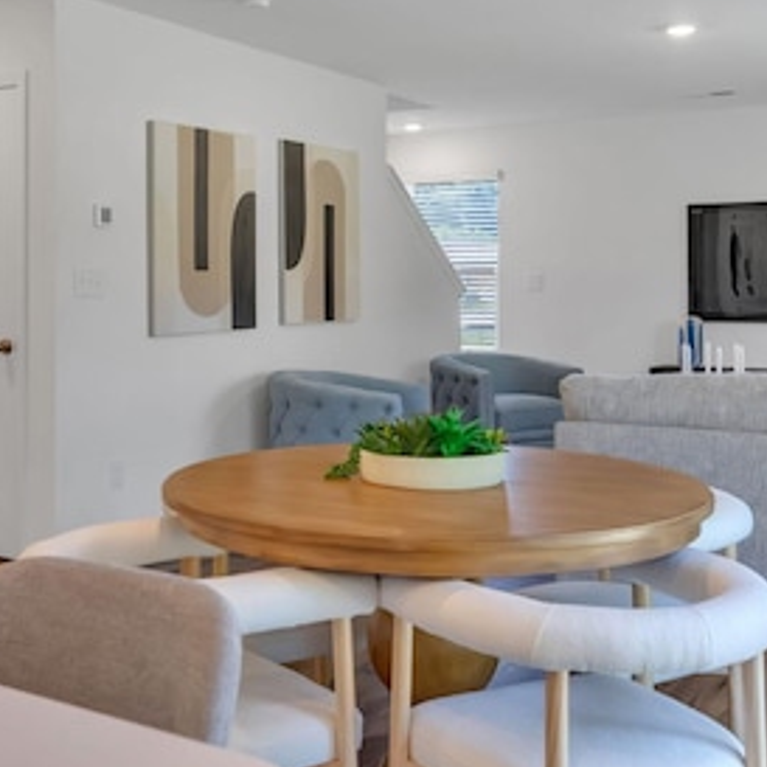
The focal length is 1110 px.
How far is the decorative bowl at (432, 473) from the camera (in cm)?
232.2
